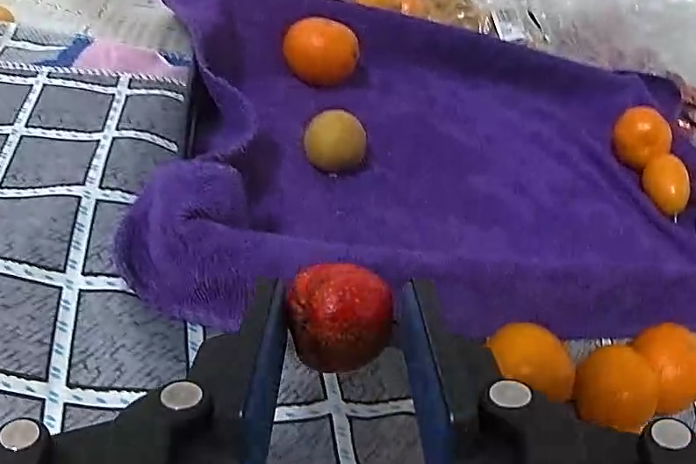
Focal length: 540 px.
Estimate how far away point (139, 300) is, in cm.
15.7
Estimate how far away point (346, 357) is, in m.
0.108
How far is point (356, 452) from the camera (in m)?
0.140
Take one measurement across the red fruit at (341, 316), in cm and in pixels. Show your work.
Actual size: about 2.4 cm
Edge pixels: (338, 262), (345, 372)
Size in pixels = sqrt((345 - 338)^2 + (372 - 262)^2) = 110 px
